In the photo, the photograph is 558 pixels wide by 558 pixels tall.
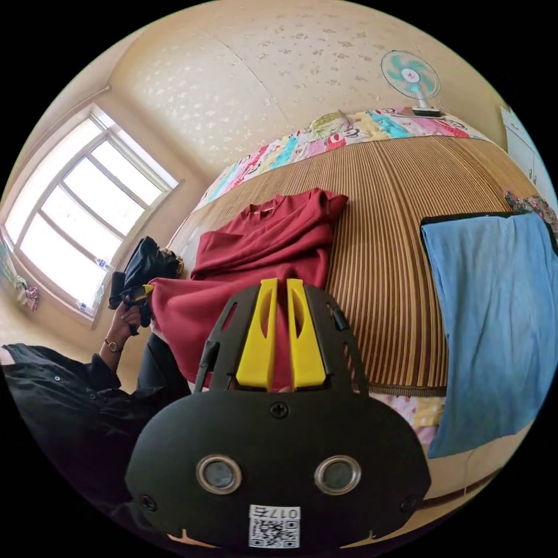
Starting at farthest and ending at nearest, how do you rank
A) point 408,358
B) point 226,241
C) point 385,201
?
point 226,241
point 385,201
point 408,358

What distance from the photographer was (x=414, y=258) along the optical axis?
308 mm

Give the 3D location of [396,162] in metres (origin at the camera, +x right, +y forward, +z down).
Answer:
(0.523, 0.479, -0.538)

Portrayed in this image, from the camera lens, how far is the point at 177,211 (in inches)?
85.80

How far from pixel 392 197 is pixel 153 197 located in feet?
10.64

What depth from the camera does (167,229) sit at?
6.867 feet

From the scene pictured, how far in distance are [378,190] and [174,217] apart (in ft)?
8.98

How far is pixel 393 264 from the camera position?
334 mm

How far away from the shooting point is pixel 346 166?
0.63 m

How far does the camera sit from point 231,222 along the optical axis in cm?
87.3

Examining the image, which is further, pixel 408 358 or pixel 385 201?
pixel 385 201

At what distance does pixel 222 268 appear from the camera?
0.60m

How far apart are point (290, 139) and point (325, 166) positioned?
1185 mm

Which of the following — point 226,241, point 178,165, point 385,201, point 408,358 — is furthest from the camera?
point 178,165

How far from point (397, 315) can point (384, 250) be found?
0.18 metres

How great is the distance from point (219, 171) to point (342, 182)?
101.41 inches

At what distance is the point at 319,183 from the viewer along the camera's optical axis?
65.7cm

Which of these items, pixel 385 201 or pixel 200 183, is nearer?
pixel 385 201

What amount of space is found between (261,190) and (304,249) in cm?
71.7

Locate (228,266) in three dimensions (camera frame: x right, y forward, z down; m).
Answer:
(-0.183, 0.583, -0.065)

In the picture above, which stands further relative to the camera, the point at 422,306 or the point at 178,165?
the point at 178,165

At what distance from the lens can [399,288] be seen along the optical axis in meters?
0.30

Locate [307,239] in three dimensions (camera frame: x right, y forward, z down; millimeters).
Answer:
(85, 448, -128)
